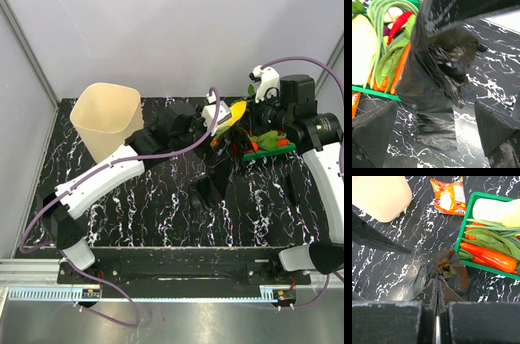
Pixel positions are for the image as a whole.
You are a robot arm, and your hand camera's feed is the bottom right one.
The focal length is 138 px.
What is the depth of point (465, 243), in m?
0.433
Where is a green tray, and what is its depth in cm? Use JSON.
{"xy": [490, 269], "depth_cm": 41.2}
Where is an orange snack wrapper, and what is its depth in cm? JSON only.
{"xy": [449, 197], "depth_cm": 48.6}
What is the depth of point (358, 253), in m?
0.562
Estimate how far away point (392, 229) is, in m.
0.553
